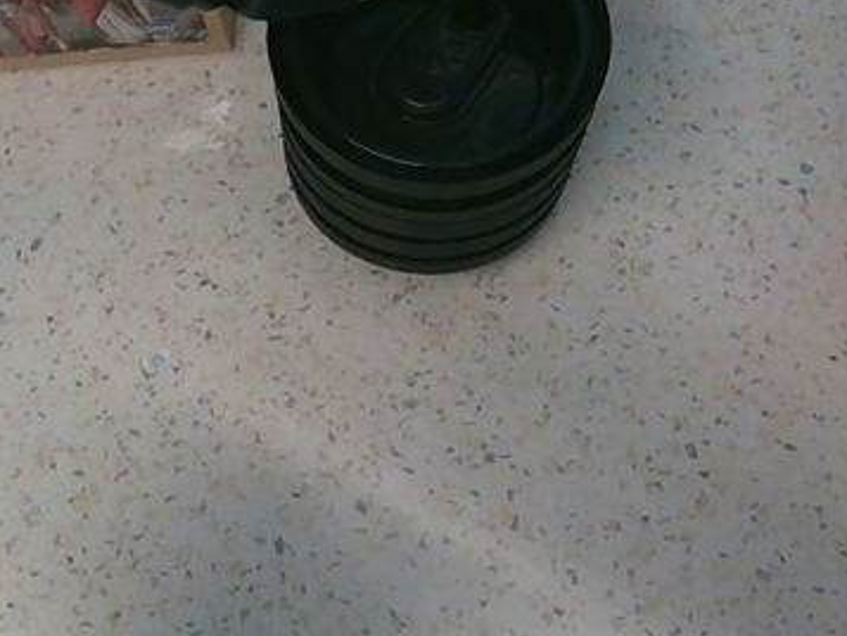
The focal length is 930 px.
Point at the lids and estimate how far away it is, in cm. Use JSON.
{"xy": [437, 77], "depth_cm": 25.9}
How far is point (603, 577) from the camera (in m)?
0.262
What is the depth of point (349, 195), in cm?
25.2
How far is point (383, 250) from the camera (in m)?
0.274
